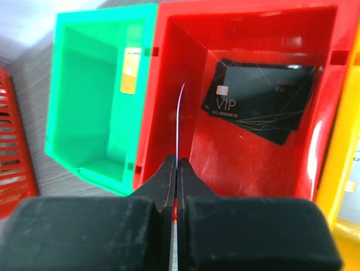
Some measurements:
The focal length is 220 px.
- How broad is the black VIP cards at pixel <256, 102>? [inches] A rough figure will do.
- Around 2 inches across.
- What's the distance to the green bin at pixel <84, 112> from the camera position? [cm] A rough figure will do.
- About 24 centimetres from the camera.
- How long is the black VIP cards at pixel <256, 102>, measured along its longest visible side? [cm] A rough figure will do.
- It's 8 centimetres long.
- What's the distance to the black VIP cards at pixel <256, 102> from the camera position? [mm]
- Maybe 196 millimetres.
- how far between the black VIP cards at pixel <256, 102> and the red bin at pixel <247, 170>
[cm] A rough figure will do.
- The distance is about 6 centimetres.
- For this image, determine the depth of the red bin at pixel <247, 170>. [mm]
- I'd estimate 201 millimetres.
